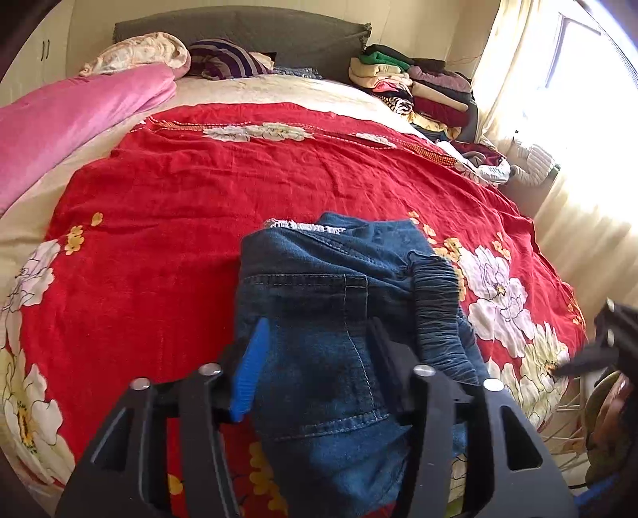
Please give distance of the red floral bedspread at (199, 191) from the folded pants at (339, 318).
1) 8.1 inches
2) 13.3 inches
1

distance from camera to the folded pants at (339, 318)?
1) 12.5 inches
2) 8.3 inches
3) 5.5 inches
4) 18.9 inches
3

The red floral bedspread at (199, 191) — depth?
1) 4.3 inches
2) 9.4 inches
2

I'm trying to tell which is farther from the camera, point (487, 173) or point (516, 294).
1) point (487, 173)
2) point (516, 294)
1

